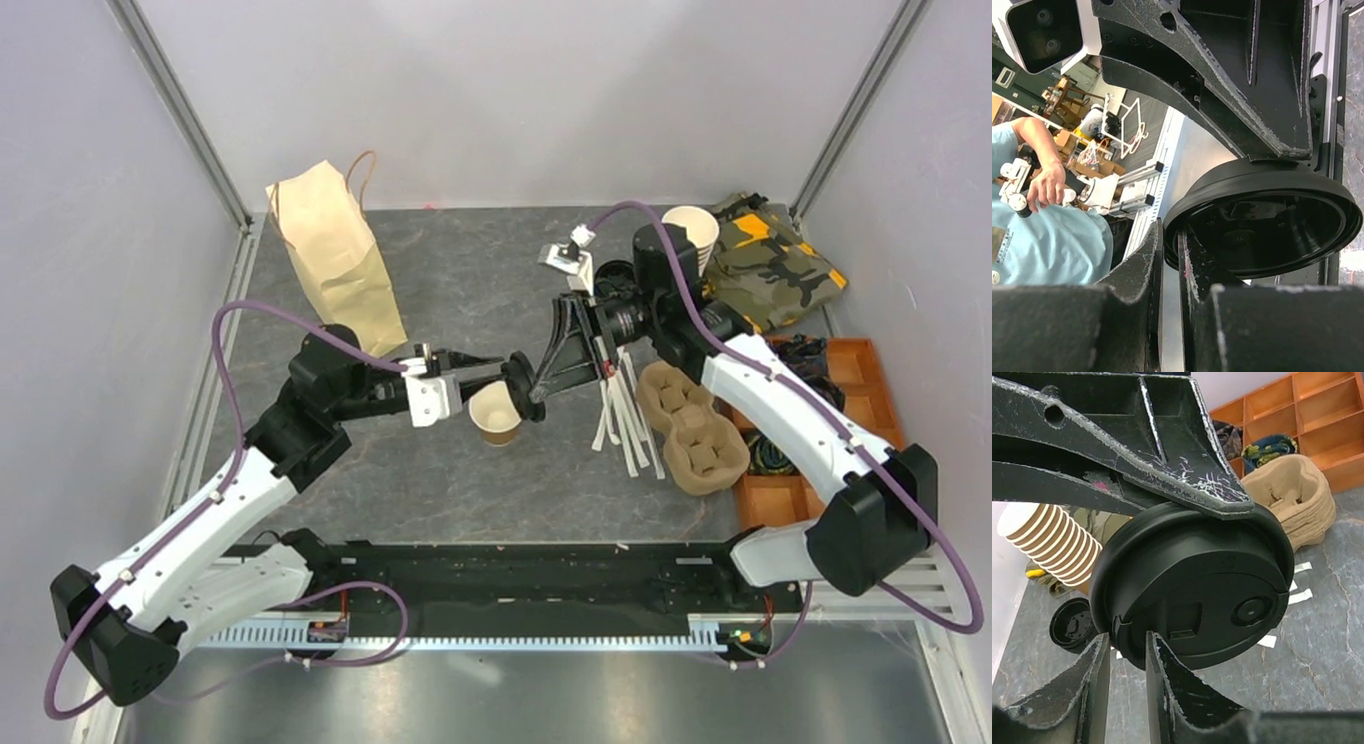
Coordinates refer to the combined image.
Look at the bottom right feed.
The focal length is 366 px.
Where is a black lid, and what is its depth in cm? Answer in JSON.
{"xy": [1196, 595], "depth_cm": 13.7}
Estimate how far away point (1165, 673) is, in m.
0.10
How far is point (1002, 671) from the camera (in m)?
0.73
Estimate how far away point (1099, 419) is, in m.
0.16
